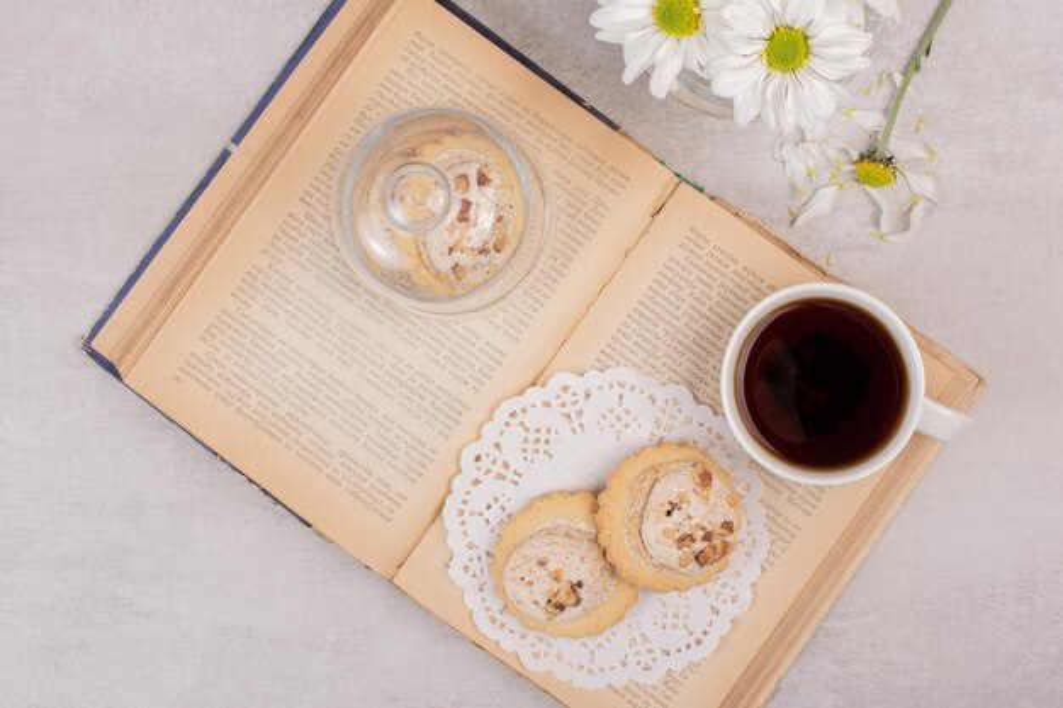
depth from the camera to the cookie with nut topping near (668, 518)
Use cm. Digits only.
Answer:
57.2
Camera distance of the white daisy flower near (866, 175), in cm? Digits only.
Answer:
59.2
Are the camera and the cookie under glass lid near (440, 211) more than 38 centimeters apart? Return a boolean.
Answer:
True
